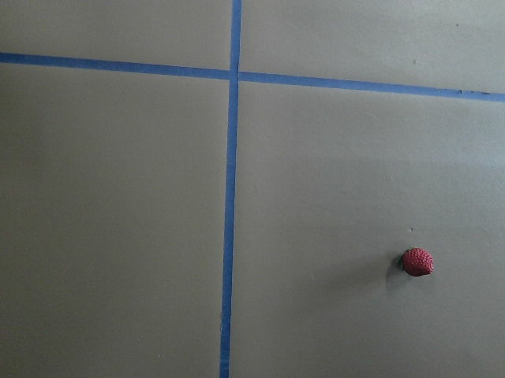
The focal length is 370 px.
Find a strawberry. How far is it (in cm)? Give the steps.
Position in the image: (418, 260)
Opposite edges: (402, 261), (432, 261)
Size in the image = 432 - 402 = 30 px
Actual size ~ 3.0 cm
Distance = focal length * actual size / size in the image = 370 * 3.0 / 30 = 37.0 cm
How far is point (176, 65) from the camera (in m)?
0.38
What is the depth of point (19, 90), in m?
0.35
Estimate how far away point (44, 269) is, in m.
0.36
